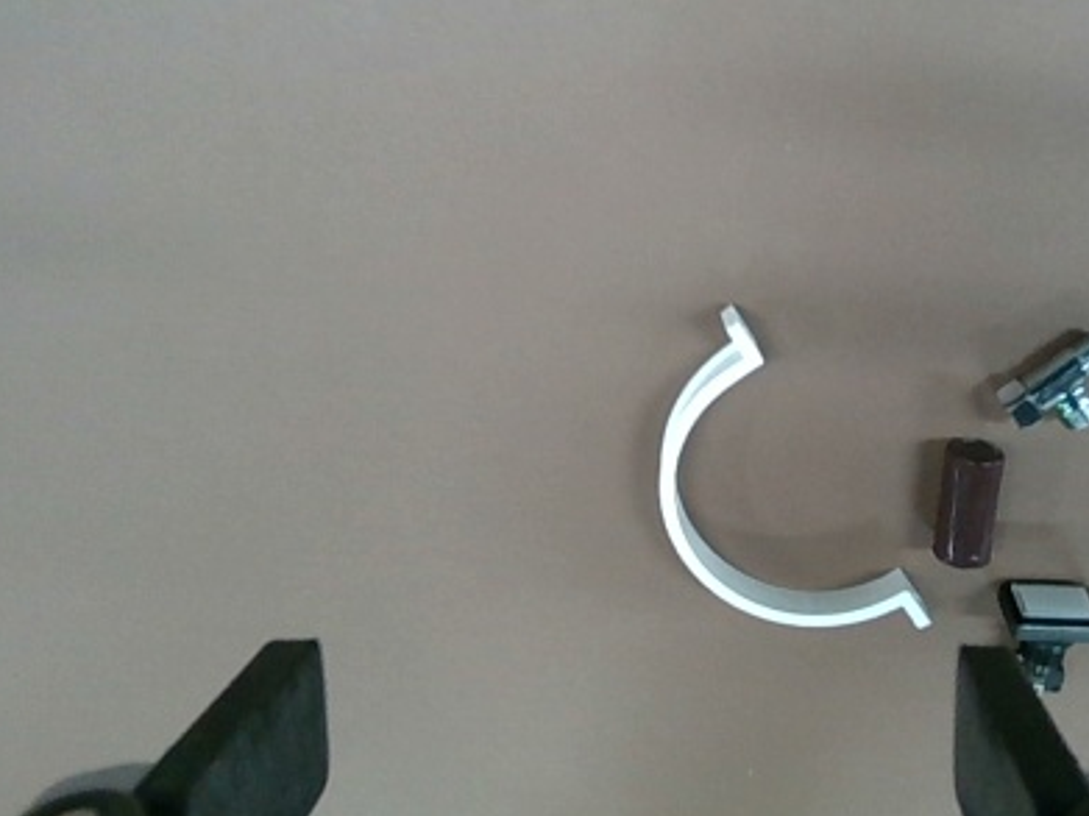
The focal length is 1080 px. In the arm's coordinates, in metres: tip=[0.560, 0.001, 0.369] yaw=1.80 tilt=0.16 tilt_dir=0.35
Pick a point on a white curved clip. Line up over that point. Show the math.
White curved clip: at (706, 563)
Where the gripper would land: (670, 238)
Gap right in the image ≈ 0.014 m
Gap up in the image ≈ -0.170 m
Image right, in the arm's axes = (cos(yaw), sin(yaw)) = (cos(1.80), sin(1.80)) = (-0.227, 0.974)
Image up, in the arm's axes = (-sin(yaw), cos(yaw)) = (-0.974, -0.227)
Move = gap right * image right + gap up * image up = 0.014 * (-0.227, 0.974) + (-0.170) * (-0.974, -0.227) = (0.162, 0.052) m
New position = tip + move = (0.560, 0.001) + (0.162, 0.052) = (0.722, 0.053) m
Distance to move = sqrt(0.162^2 + 0.052^2) = 0.170 m
Lined up before moving (within 0.02 m)? 0.170 >= 0.02, so no
